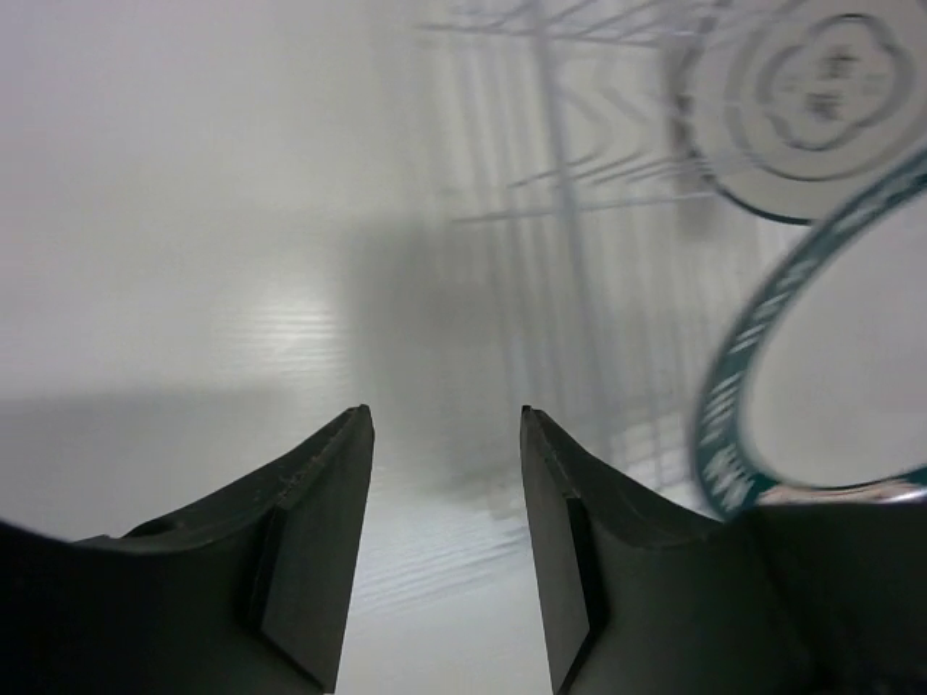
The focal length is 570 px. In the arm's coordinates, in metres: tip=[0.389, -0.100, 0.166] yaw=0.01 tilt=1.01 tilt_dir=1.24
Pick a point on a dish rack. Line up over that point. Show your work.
Dish rack: pixel (561, 191)
Spot straight below the gripper: (308, 398)
Error right in the image ~ 0.156 m
Error up in the image ~ 0.128 m
Image right, in the arm's axes = (cos(yaw), sin(yaw)) = (cos(0.01), sin(0.01)) = (1.000, 0.010)
Image up, in the arm's axes = (-sin(yaw), cos(yaw)) = (-0.010, 1.000)
Move = error right * image right + error up * image up = 0.156 * (1.000, 0.010) + 0.128 * (-0.010, 1.000) = (0.155, 0.130) m
Goal = tip + move = (0.389, -0.100) + (0.155, 0.130) = (0.544, 0.030) m
Length of the move = sqrt(0.155**2 + 0.130**2) = 0.202 m
Already lined up (within 0.02 m)? 0.202 >= 0.02, so no
